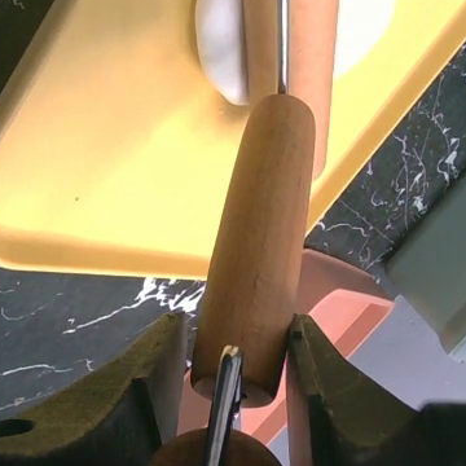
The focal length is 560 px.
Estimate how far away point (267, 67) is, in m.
0.175
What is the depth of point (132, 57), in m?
0.181
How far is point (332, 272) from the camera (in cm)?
41.2
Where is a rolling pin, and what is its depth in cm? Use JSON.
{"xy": [307, 30], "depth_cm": 16.8}
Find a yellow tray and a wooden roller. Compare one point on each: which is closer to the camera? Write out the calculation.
Yellow tray: at (97, 166), depth ≈ 20.4 cm
Wooden roller: at (246, 308), depth ≈ 12.7 cm
Comparison: 12.7 < 20.4
Closer to the camera: wooden roller
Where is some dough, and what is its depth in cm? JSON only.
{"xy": [364, 14], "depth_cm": 21.4}
